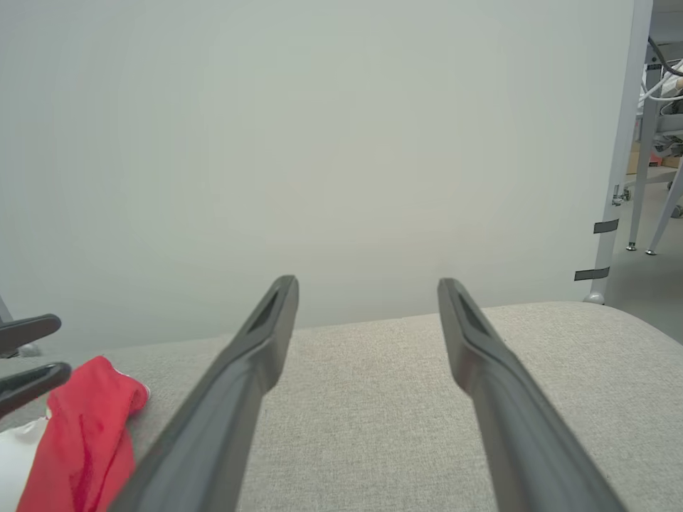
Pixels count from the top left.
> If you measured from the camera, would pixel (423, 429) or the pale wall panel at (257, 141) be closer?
pixel (423, 429)
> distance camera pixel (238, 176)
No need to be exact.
59 cm
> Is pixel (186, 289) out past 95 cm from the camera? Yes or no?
no
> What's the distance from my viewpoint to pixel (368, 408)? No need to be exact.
30 cm
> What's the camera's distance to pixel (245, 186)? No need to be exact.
60 cm
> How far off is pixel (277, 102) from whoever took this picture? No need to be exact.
55 cm
